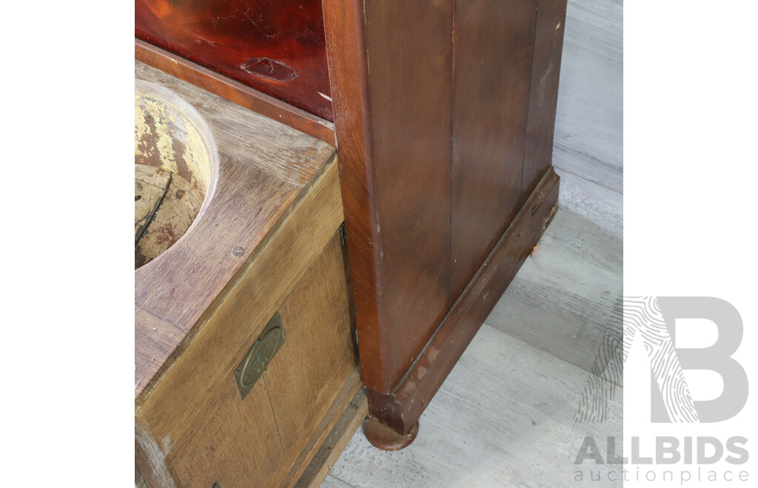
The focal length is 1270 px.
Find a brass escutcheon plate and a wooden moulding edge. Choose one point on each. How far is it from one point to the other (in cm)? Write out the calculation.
Brass escutcheon plate: pixel (260, 356), depth ≈ 107.4 cm
Wooden moulding edge: pixel (467, 312), depth ≈ 131.1 cm
Difference across the image ≈ 19.2 cm
Depth difference = 131.1 − 107.4 = 23.7 cm
Straight-line distance = √(difference across the image² + depth difference²) = √(19.2² + 23.7²) = 30.5 cm
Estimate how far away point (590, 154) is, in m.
1.481
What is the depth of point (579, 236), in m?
1.449
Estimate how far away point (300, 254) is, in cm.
104.6
